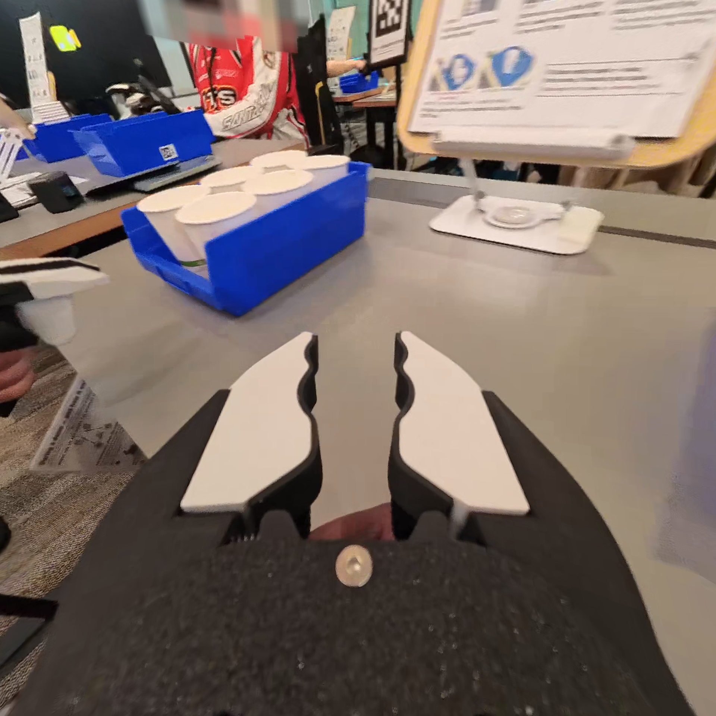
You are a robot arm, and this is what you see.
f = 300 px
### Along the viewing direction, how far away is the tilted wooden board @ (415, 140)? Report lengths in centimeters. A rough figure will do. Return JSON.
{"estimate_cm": 41}

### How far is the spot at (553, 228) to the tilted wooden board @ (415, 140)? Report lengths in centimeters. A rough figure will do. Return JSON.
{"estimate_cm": 24}

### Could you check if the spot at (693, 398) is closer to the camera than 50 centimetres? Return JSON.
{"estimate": true}

